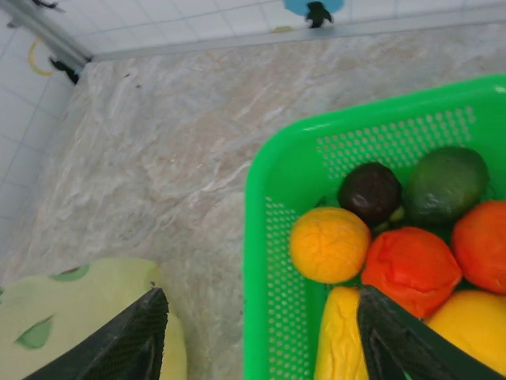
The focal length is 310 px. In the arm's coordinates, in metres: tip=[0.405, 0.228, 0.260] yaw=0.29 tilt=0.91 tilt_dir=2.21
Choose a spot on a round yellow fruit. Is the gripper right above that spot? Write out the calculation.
Round yellow fruit: at (470, 321)
Going straight down, the gripper lands at: (363, 311)
Offset right in the image ≈ 0.080 m
Offset up in the image ≈ -0.007 m
Image right, in the arm's axes = (cos(yaw), sin(yaw)) = (cos(0.29), sin(0.29)) = (0.958, 0.286)
Image up, in the arm's axes = (-sin(yaw), cos(yaw)) = (-0.286, 0.958)
Move = offset right × image right + offset up × image up = 0.080 × (0.958, 0.286) + (-0.007) × (-0.286, 0.958) = (0.079, 0.016) m
Target = tip + move = (0.405, 0.228) + (0.079, 0.016) = (0.484, 0.244) m
Distance to move = √(0.079² + 0.016²) = 0.081 m
Lined up (within 0.02 m)? 0.081 ≥ 0.02, so no
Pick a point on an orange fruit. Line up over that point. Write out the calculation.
Orange fruit: at (329, 237)
Going straight down, the gripper lands at: (363, 311)
Offset right in the image ≈ -0.012 m
Offset up in the image ≈ 0.060 m
Image right, in the arm's axes = (cos(yaw), sin(yaw)) = (cos(0.29), sin(0.29)) = (0.958, 0.286)
Image up, in the arm's axes = (-sin(yaw), cos(yaw)) = (-0.286, 0.958)
Move = offset right × image right + offset up × image up = -0.012 × (0.958, 0.286) + 0.060 × (-0.286, 0.958) = (-0.029, 0.054) m
Target = tip + move = (0.405, 0.228) + (-0.029, 0.054) = (0.376, 0.282) m
Distance to move = √((-0.029)² + 0.054²) = 0.061 m
Lined up to begin with (within 0.02 m)? 0.061 ≥ 0.02, so no
